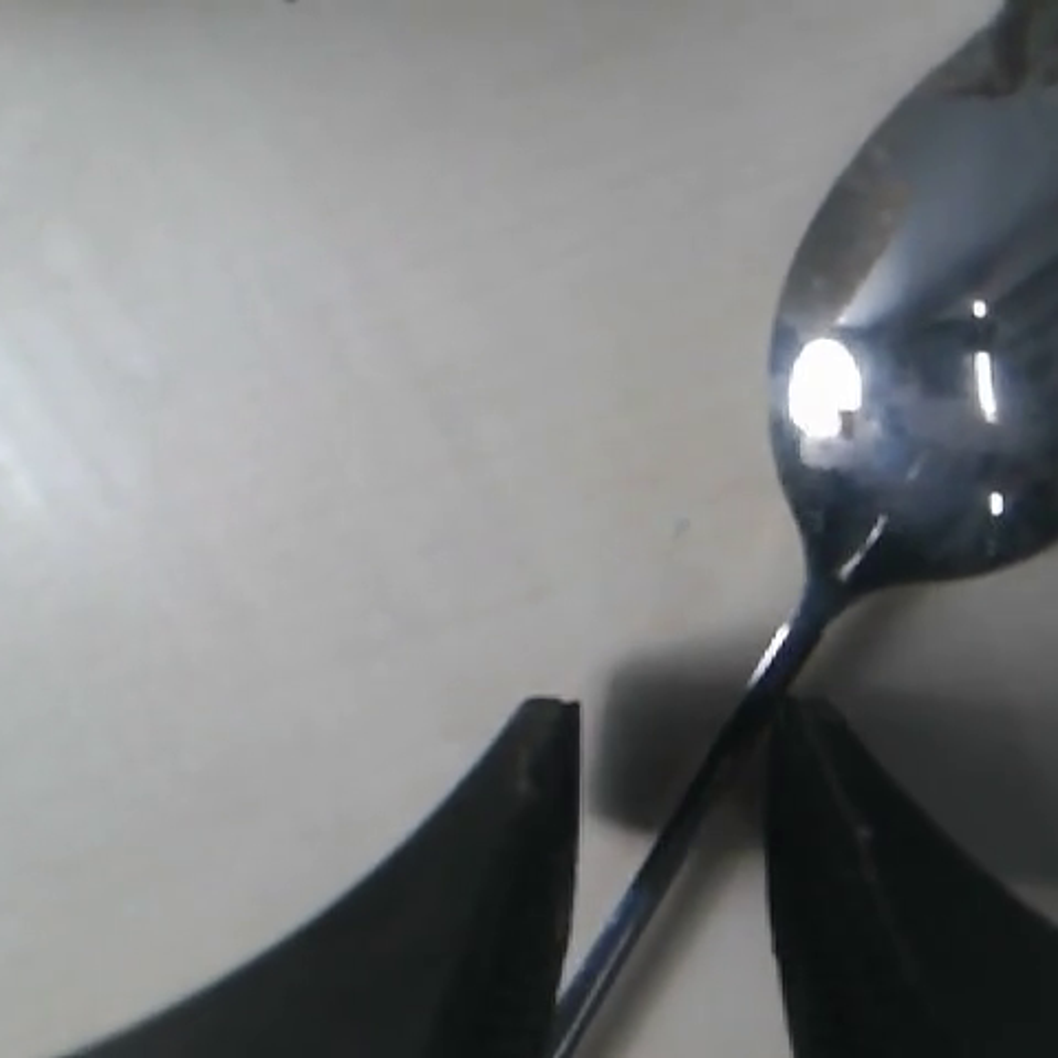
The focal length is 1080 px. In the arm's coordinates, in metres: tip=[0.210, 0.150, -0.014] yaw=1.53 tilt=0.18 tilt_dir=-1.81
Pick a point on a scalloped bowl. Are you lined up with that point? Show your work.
Scalloped bowl: pixel (995, 375)
Where the gripper would land: (687, 744)
Error right in the image ~ 0.029 m
Error up in the image ~ 0.045 m
Image right, in the arm's axes = (cos(yaw), sin(yaw)) = (cos(1.53), sin(1.53)) = (0.041, 0.999)
Image up, in the arm's axes = (-sin(yaw), cos(yaw)) = (-0.999, 0.041)
Move = error right * image right + error up * image up = 0.029 * (0.041, 0.999) + 0.045 * (-0.999, 0.041) = (-0.044, 0.031) m
New position = tip + move = (0.210, 0.150) + (-0.044, 0.031) = (0.166, 0.181) m
Distance to move = sqrt((-0.044)**2 + 0.031**2) = 0.054 m
Lined up (within 0.02 m)? 0.054 >= 0.02, so no
